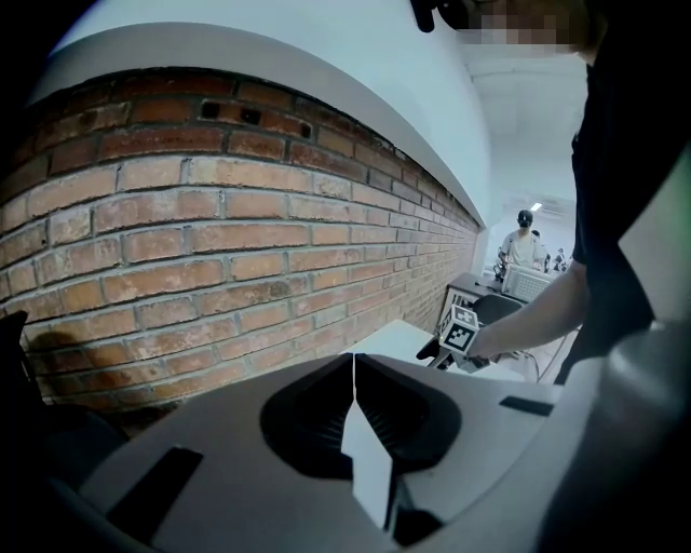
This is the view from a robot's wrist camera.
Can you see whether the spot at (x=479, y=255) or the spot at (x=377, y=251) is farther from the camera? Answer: The spot at (x=479, y=255).
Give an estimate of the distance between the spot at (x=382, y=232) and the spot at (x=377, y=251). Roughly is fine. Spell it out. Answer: Seven centimetres.
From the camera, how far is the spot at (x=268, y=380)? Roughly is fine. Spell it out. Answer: Seven centimetres.
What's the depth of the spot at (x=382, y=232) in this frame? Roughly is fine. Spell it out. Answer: Fifty-four centimetres.
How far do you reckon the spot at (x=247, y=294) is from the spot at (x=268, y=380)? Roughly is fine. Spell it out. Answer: Twenty-eight centimetres.
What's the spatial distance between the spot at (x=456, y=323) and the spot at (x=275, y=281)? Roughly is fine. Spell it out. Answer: Thirty-nine centimetres.
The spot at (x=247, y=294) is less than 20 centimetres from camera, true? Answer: No.
